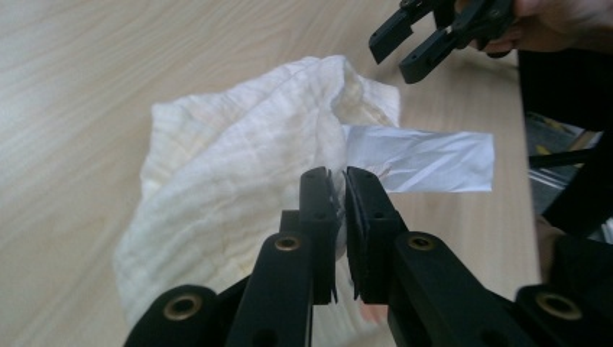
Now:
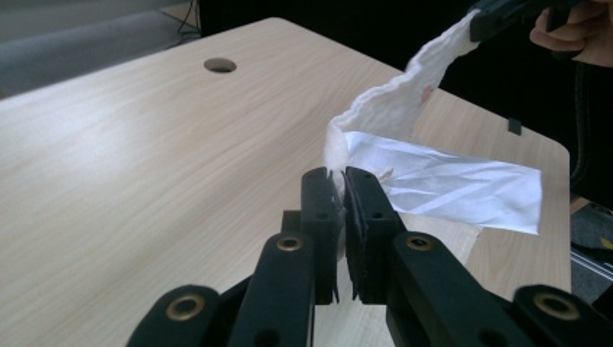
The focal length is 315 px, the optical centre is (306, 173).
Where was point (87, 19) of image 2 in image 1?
out of view
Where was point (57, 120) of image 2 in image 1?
out of view
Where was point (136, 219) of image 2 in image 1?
out of view
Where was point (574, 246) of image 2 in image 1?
hidden
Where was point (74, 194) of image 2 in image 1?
out of view
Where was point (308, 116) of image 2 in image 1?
[156, 19]
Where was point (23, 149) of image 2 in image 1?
out of view
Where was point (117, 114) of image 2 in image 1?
out of view
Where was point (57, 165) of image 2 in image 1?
out of view
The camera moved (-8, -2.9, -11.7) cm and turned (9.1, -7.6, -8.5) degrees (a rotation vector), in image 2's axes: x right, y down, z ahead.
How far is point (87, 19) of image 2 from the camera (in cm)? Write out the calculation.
Match in image 1: out of view, so can't triangulate
Estimated depth ~ 128.3 cm
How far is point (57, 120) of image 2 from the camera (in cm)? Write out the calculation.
Match in image 1: out of view, so can't triangulate
Estimated depth ~ 34.2 cm
